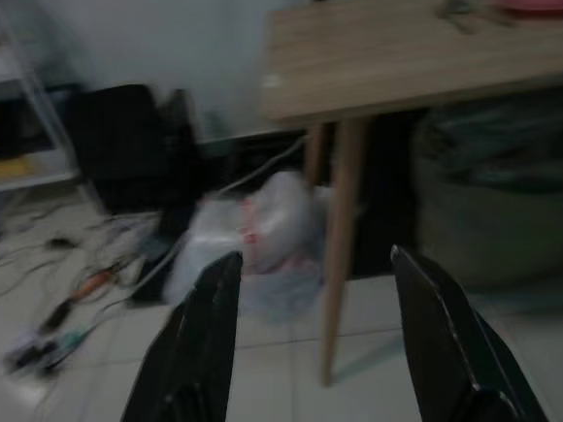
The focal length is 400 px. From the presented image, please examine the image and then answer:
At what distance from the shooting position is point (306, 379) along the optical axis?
879 millimetres

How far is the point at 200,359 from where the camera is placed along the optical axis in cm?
7.1

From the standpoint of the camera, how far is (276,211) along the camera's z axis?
1023 millimetres

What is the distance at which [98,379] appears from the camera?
95.5 centimetres

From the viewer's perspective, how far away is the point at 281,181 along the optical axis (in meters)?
1.093

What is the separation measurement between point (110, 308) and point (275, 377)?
0.551m

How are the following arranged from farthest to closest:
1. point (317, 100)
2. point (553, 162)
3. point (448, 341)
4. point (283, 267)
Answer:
point (283, 267) → point (553, 162) → point (317, 100) → point (448, 341)

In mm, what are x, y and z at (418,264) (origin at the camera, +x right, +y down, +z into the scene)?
(33, 13, 95)

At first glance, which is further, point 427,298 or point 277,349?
point 277,349

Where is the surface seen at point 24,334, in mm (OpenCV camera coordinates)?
(-716, 344, 1108)

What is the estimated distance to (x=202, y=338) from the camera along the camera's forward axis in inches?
2.97

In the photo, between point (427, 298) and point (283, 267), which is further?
point (283, 267)

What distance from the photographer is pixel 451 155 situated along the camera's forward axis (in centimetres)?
87.6

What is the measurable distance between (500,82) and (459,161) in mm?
465

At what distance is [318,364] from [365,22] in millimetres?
735

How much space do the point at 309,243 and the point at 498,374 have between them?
1.007 metres

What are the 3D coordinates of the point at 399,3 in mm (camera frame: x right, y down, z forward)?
(248, -437, 826)

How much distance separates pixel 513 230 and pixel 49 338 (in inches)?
47.12

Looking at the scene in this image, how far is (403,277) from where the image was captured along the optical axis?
4.06 inches

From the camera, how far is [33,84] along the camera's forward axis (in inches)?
52.50

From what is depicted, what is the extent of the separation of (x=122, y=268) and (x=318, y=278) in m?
0.649

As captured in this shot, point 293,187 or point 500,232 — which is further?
point 293,187

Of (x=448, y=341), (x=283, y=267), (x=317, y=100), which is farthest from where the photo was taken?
(x=283, y=267)
